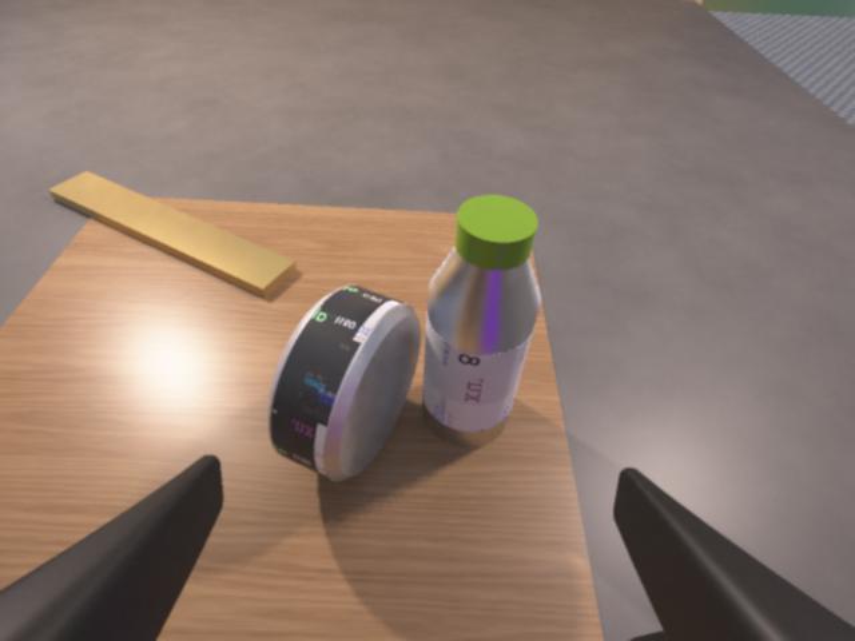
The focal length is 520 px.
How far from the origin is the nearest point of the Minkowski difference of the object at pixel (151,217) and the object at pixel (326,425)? 9.1 cm.
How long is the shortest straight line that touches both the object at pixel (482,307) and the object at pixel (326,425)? 0.4 cm.
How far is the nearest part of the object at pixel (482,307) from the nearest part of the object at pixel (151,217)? 12.6 cm.
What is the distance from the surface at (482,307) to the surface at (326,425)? 7.5 cm.
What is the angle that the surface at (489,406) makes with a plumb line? 0 deg.
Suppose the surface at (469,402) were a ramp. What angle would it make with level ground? 90 deg.
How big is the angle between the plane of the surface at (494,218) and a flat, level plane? 0 deg.
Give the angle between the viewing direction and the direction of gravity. 44 deg.
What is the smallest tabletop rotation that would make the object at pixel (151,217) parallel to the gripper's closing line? 28 deg.
